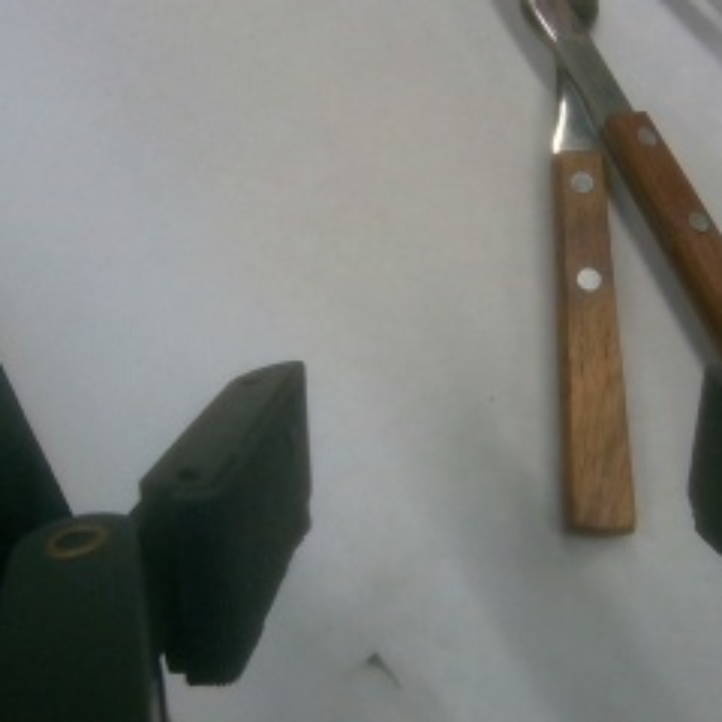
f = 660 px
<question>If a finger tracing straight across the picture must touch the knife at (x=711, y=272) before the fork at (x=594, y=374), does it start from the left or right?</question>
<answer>right</answer>
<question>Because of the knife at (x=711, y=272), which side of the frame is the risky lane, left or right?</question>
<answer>right</answer>
